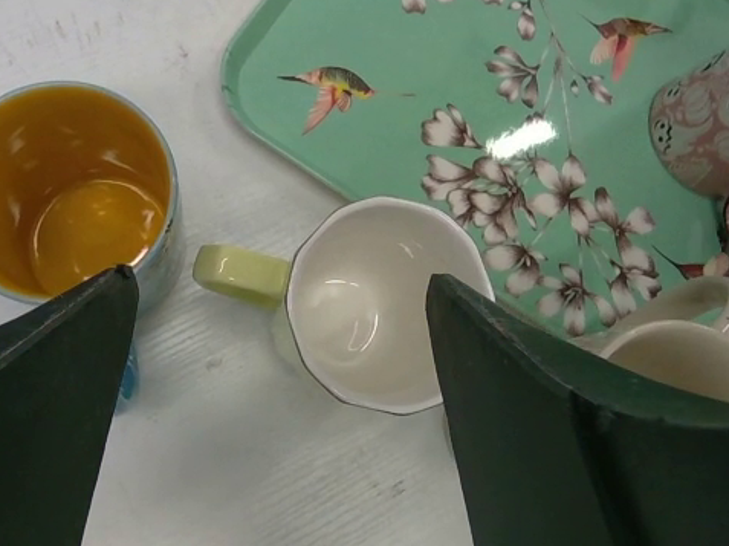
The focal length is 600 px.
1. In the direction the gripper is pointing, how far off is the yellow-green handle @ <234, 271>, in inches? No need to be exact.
2 inches.
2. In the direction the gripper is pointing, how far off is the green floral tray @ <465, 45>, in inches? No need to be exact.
10 inches.
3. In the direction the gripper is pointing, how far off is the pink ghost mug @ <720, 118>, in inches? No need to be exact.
7 inches.
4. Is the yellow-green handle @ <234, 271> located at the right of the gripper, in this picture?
Nope.
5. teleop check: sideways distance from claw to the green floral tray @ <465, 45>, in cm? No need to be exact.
11 centimetres right.
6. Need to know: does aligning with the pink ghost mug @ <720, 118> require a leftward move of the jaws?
Nope.
